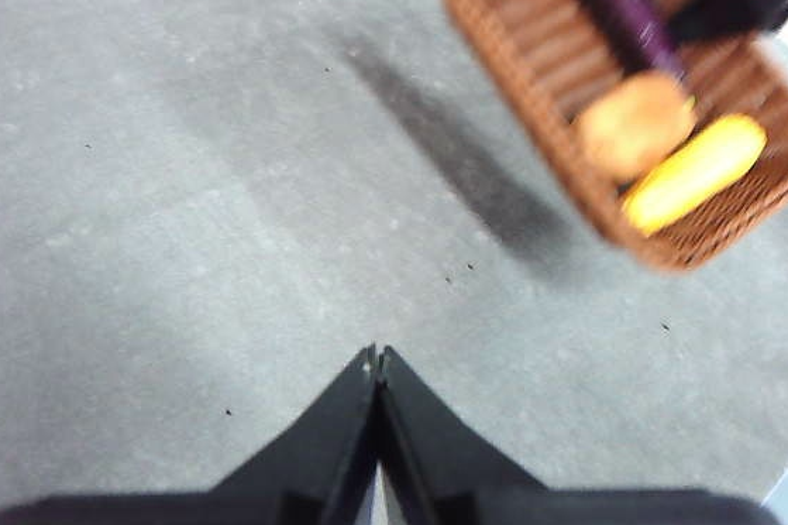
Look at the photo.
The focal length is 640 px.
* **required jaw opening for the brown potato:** 2.4 inches
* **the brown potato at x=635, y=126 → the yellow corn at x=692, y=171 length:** 1.9 inches
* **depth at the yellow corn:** 16.7 inches
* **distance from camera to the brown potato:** 17.0 inches
